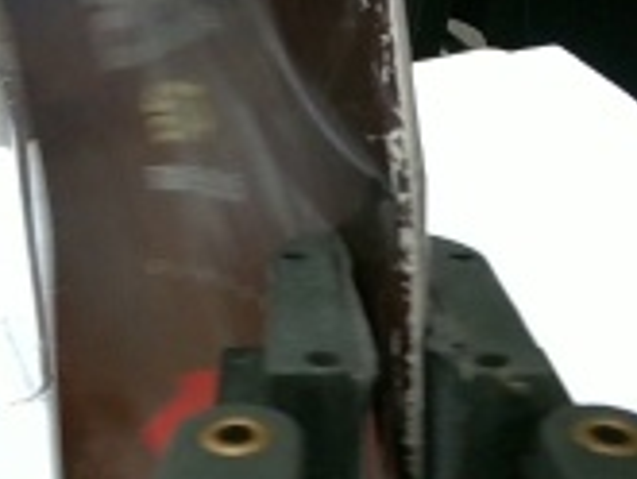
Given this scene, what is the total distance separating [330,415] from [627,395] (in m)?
0.347

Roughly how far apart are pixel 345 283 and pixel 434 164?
1.363 feet

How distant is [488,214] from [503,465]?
0.406 m

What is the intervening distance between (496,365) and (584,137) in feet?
1.624

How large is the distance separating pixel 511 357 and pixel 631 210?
1.474 ft

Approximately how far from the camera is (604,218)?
0.490 meters

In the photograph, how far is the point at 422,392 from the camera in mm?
86

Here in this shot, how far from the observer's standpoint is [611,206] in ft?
1.637

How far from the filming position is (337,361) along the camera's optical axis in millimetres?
81

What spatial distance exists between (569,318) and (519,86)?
21.6 cm

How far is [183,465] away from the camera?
0.217ft

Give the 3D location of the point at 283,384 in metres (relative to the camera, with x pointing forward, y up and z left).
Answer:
(0.078, -0.014, 0.003)

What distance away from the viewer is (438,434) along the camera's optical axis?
0.083m

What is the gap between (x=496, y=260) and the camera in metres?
0.447

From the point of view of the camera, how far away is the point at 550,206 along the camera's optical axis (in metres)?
0.489

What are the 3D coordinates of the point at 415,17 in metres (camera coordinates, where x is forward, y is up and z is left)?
(1.611, 0.425, -0.185)

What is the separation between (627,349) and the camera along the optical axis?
414mm

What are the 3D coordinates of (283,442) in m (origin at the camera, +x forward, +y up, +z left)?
(0.069, -0.017, 0.003)
